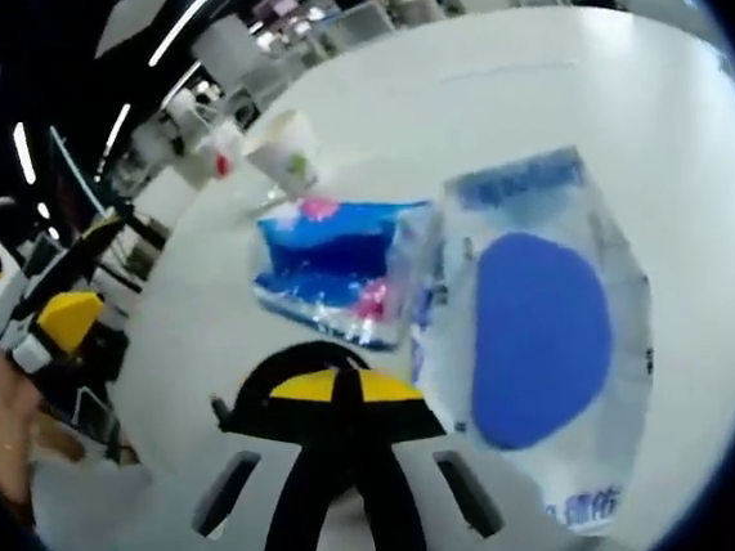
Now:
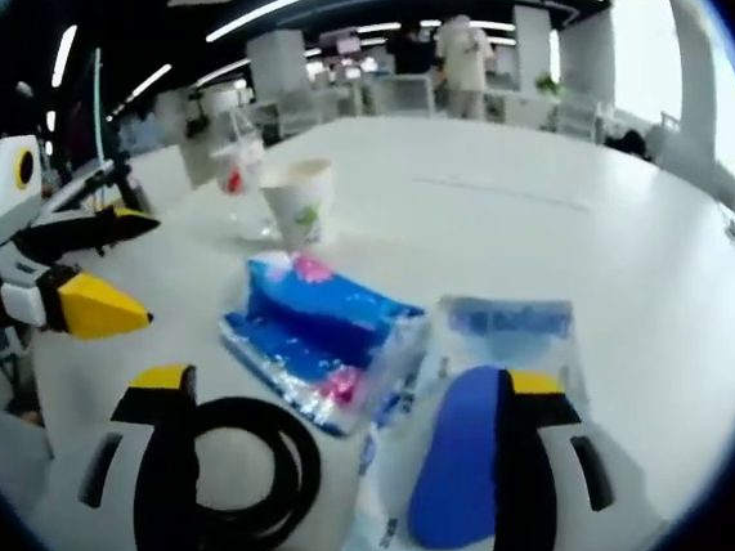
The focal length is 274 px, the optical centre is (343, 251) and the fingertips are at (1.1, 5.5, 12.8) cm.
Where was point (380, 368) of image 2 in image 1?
[405, 269]
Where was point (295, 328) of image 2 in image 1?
[317, 263]
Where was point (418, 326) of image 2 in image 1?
[429, 216]
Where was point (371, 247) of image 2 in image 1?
[367, 167]
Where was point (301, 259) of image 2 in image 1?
[306, 203]
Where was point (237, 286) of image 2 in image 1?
[257, 250]
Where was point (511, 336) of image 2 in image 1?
[525, 198]
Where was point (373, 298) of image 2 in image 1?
[379, 208]
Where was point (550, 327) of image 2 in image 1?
[562, 178]
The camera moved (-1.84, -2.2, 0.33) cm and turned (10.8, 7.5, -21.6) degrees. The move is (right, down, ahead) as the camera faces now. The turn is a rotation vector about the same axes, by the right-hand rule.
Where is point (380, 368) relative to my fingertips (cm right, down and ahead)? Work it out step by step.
Same point in image 1: (405, 269)
Lens distortion: too large to triangulate
Estimated depth ≈ 13.8 cm
Right of the camera ≈ 2.1 cm
Down from the camera ≈ 6.4 cm
From the fingertips = (right, down, depth) − fingertips = (2.1, 6.4, 13.8) − (1.1, 5.5, 12.8) = (1.0, 0.9, 1.0) cm
Is that point where the fingertips would close? maybe
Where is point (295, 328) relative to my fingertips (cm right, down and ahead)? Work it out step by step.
Same point in image 1: (317, 263)
Lens distortion: too large to triangulate
Estimated depth ≈ 18.5 cm
Right of the camera ≈ -3.3 cm
Down from the camera ≈ 5.4 cm
From the fingertips = (right, down, depth) − fingertips = (-3.3, 5.4, 18.5) − (1.1, 5.5, 12.8) = (-4.4, -0.1, 5.7) cm
Is that point where the fingertips would close? no
